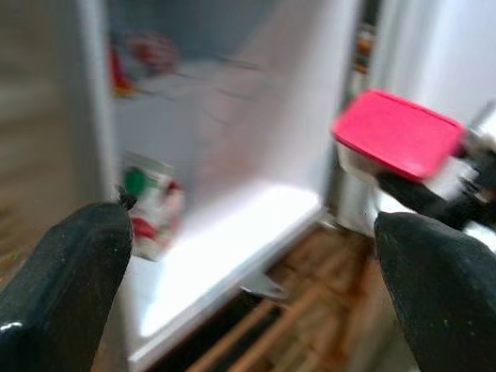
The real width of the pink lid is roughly 9 centimetres.
